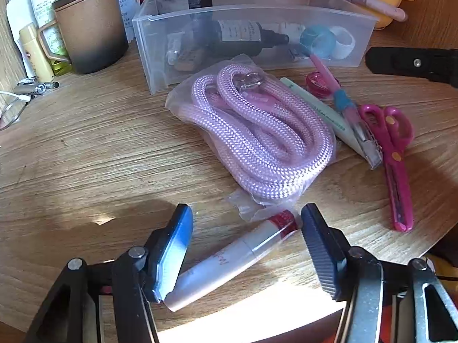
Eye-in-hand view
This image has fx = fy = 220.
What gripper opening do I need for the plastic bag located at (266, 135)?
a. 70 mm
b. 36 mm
a.
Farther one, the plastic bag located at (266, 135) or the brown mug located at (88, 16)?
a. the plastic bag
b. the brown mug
b.
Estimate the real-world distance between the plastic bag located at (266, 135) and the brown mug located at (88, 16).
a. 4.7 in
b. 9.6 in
b.
